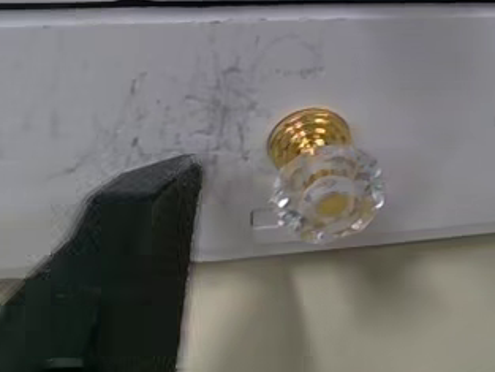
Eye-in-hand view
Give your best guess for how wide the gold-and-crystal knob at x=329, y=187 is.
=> 1.6 cm or so.
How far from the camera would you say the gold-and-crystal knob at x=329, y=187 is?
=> I'd say 9.5 cm.
